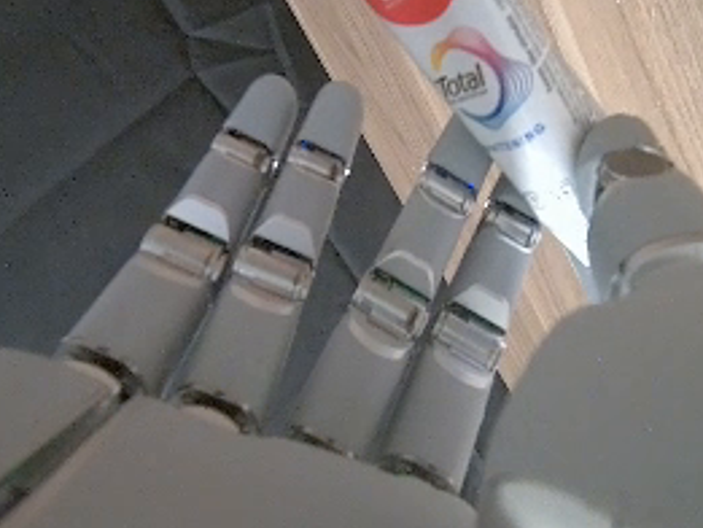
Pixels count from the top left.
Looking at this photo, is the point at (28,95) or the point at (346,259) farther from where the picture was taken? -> The point at (346,259).
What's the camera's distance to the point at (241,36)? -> 586 millimetres.
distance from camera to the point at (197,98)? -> 581 millimetres.
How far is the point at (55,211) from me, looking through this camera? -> 557 millimetres.
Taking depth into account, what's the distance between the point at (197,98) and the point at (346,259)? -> 204 millimetres.
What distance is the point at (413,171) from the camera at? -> 555 millimetres.
